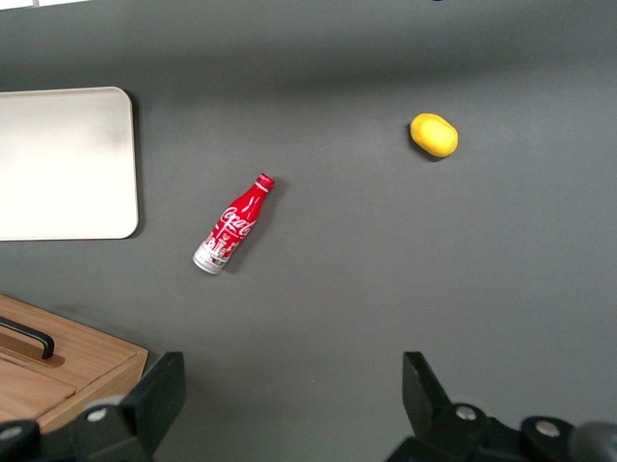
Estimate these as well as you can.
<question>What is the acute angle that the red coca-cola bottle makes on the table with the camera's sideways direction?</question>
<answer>about 52 deg</answer>
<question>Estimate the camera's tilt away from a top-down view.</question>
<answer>about 6 deg</answer>
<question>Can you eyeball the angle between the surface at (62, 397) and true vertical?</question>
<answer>about 1 deg</answer>
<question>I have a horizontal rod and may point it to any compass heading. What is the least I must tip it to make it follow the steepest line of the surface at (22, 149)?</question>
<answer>about 0 deg</answer>
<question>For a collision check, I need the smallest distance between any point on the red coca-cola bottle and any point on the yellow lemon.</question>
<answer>about 235 mm</answer>
